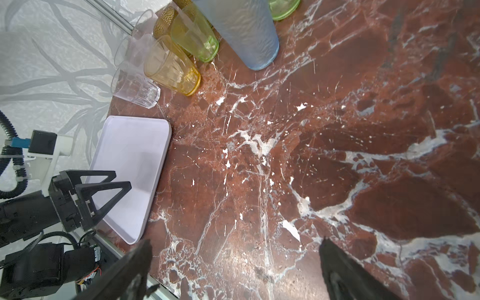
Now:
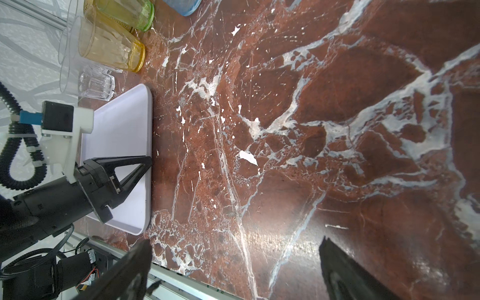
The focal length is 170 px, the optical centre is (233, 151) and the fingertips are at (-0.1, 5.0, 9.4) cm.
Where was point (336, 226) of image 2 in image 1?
out of view
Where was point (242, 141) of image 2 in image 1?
[288, 212]
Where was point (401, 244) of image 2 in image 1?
out of view
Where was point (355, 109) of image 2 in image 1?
[410, 234]
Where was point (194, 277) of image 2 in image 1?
out of view
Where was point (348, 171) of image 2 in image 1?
[394, 288]
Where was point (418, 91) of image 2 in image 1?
[474, 245]
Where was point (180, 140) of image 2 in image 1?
[221, 181]
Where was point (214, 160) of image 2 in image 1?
[254, 216]
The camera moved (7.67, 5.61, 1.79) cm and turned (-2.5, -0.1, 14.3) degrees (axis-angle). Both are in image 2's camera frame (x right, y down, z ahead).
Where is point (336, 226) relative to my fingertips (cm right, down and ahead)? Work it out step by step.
Match in image 1: out of view, so can't triangulate
Depth: about 14.7 cm
Right of the camera: about 9.0 cm
Down from the camera: about 6.2 cm
From the fingertips = (right, down, depth) - fingertips = (9.0, 6.2, 14.7) - (-0.1, 5.0, 9.4) = (9.1, 1.2, 5.3) cm
Is that point where the fingertips would close? no
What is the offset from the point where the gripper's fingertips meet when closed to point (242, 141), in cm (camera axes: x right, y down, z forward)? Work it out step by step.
Match in image 1: (288, 212)
Lens distortion: small
Without the rotation = (288, 212) rotated by (2.5, 0.1, -14.3) degrees = (300, 189)
Parallax in x = 300 - 242 = 58 px
Pixels from centre = 300 - 233 = 67 px
Depth = (focal length * move right - pixels from centre * move ahead) / parallax = (170 * 7.67 - 67 * 1.79) / 58 = (1303.9 - 119.93) / 58 = 1183.97 / 58 = 20.4 cm
Right of the camera = (x - centre x) * depth / focal length = (242 - 233) * 20.4 / 170 = 1.1 cm
Down from the camera = (y - centre y) * depth / focal length = (141 - 151) * 20.4 / 170 = -1.2 cm
From the fingertips = (right, down, depth) - fingertips = (1.1, -1.2, 20.4) - (-0.1, 5.0, 9.4) = (1.2, -6.2, 11.0) cm
Is that point where the fingertips would close? no
